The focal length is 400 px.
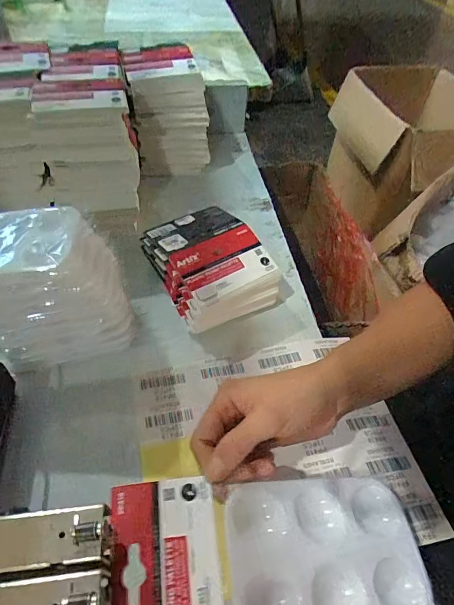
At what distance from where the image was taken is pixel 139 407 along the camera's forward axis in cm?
36.2

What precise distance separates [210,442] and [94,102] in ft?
1.258

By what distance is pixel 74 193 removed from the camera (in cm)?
49.5

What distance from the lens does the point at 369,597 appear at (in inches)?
9.01

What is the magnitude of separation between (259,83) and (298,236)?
349mm

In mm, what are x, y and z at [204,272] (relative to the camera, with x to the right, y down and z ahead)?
(-23, -31, 408)

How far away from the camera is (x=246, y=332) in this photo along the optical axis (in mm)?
428

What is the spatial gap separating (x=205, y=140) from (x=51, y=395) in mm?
431

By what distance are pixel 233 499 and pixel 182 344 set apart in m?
0.191

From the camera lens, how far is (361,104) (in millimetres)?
1436

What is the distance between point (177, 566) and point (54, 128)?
43.9cm

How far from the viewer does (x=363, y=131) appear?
57.36 inches

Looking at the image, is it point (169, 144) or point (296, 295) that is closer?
point (296, 295)

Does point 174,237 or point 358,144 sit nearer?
point 174,237

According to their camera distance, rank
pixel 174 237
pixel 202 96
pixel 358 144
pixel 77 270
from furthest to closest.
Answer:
1. pixel 358 144
2. pixel 202 96
3. pixel 174 237
4. pixel 77 270

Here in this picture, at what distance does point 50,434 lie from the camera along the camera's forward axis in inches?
13.27

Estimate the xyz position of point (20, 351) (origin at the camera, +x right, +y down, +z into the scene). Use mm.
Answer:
(-189, 45, 355)

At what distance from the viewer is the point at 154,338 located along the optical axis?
415mm

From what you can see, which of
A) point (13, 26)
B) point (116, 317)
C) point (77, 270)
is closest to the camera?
point (77, 270)

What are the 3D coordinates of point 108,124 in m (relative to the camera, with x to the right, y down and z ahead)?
(-0.133, -0.200, 0.445)

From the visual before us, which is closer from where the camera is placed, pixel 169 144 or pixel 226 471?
pixel 226 471

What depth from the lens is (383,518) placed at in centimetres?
26.2

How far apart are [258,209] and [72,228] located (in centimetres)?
30.5
